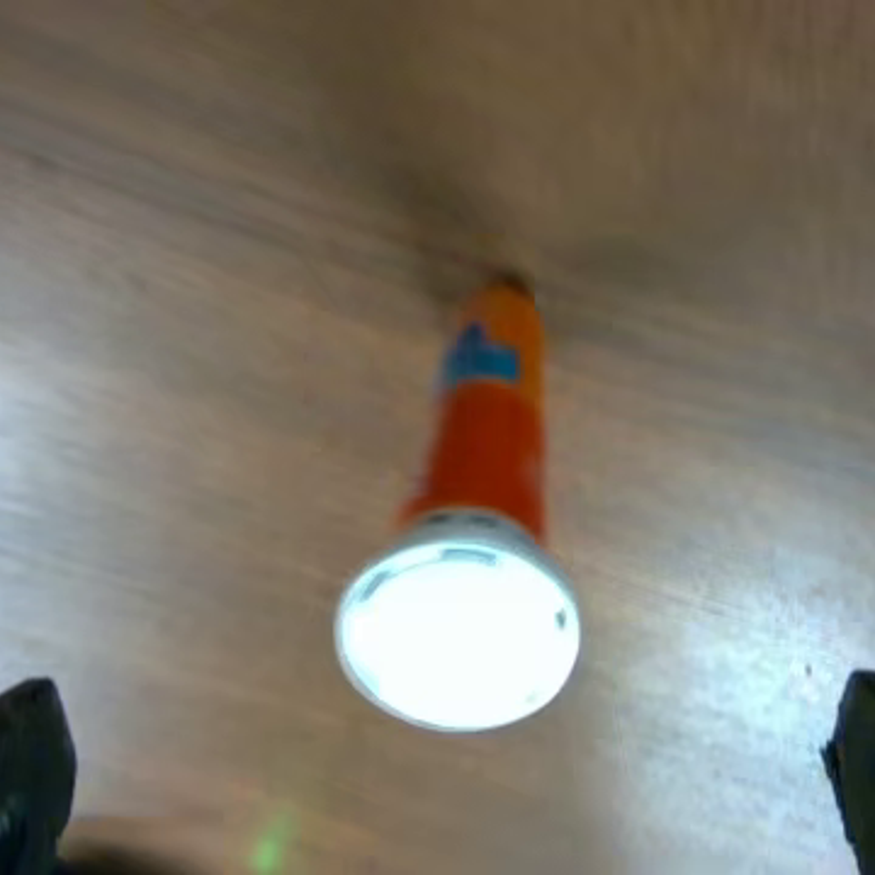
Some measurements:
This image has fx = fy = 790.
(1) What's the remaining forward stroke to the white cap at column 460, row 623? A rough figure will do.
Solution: Looking down the gripper's axis, the fingertips are behind the white cap at column 460, row 623 by 20 millimeters.
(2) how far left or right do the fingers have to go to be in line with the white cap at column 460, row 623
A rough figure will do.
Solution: The left/right gap between the gripper fingers and the white cap at column 460, row 623 measures 1 millimeter to the right.
